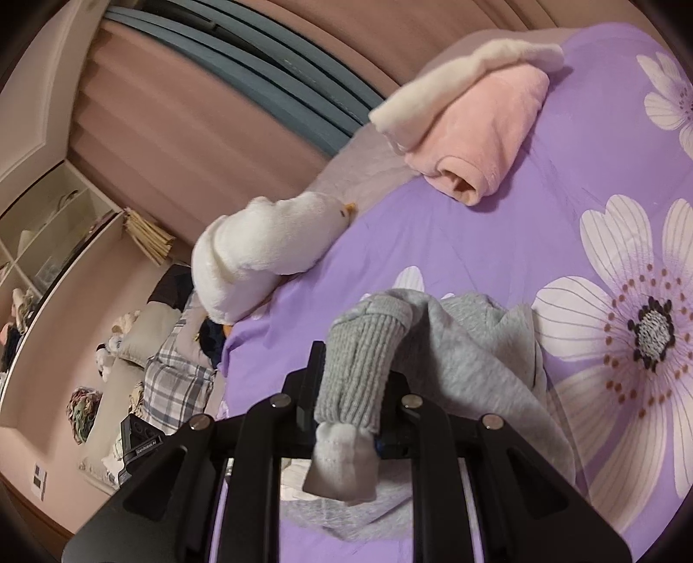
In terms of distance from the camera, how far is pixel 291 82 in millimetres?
825

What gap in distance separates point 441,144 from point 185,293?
1.459 metres

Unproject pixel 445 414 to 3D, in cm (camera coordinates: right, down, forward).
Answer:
(3.1, 4.2, 7.3)

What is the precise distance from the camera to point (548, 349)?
0.159m

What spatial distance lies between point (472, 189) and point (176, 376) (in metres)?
1.164

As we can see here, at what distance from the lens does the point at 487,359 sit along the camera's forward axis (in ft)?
0.364

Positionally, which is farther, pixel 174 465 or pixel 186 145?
pixel 186 145

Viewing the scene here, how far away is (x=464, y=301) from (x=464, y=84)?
24.6 cm

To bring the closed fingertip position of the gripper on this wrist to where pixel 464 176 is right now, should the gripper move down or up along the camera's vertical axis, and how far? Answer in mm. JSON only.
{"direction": "up", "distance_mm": 139}

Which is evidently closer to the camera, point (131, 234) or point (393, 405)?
point (393, 405)

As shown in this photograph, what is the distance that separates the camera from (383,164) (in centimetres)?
54.4

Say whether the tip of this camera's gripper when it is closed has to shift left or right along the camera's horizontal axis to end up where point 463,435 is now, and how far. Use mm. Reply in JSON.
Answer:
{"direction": "right", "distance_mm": 35}

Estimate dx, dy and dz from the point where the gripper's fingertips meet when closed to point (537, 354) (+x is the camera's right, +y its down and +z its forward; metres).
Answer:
(0.132, 0.014, 0.016)

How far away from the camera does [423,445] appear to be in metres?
0.060

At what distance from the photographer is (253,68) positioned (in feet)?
2.546

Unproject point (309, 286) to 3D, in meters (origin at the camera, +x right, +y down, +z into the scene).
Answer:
(-0.067, 0.007, 0.472)

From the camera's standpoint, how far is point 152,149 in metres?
1.033

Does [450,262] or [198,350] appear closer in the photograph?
[450,262]

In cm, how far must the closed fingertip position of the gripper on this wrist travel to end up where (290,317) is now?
39.9

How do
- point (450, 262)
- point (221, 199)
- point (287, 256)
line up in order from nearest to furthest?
point (450, 262), point (287, 256), point (221, 199)

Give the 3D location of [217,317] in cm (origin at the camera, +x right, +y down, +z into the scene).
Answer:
(-32.3, 8.5, 60.1)

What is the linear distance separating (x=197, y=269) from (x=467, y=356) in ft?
1.814

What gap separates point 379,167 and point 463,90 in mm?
335

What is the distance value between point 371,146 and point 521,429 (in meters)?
0.749

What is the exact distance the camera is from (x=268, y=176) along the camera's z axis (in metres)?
1.170

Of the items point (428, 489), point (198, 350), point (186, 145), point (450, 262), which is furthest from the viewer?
point (186, 145)

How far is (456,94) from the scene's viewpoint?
0.749ft
